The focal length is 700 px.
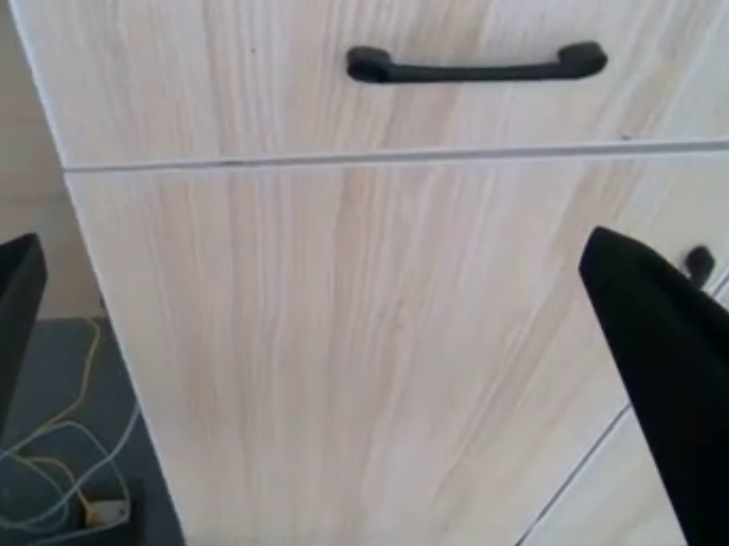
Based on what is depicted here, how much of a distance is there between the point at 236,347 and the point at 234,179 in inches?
8.18

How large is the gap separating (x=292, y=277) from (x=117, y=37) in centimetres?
22.6

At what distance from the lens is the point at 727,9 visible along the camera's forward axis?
371 mm

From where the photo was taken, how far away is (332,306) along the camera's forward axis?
54.2 centimetres

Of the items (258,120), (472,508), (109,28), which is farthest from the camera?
(472,508)

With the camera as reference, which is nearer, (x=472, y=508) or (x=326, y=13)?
(x=326, y=13)

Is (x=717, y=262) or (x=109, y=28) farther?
(x=717, y=262)

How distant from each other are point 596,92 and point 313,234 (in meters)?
0.185

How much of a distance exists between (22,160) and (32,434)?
1.471 ft

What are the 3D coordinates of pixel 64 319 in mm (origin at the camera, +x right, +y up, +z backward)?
(-540, -85, -1203)

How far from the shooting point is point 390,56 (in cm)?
35.3

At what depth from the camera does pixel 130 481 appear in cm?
107.7

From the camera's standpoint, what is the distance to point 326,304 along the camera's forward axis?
0.538 metres

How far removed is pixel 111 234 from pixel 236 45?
0.166 m

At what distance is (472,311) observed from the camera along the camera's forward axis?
22.72 inches

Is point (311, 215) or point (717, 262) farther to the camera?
point (717, 262)

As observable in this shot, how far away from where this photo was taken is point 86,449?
109.1cm

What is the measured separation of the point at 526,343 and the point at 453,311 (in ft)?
0.326

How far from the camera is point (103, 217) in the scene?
0.418 m

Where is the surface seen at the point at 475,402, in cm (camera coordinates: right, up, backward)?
(10.8, -13.1, -72.5)

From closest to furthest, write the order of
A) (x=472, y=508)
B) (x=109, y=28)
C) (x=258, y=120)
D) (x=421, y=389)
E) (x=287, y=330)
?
1. (x=109, y=28)
2. (x=258, y=120)
3. (x=287, y=330)
4. (x=421, y=389)
5. (x=472, y=508)

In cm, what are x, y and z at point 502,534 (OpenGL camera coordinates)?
(20.1, -39.0, -107.4)

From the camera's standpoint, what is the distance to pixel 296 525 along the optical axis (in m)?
0.951
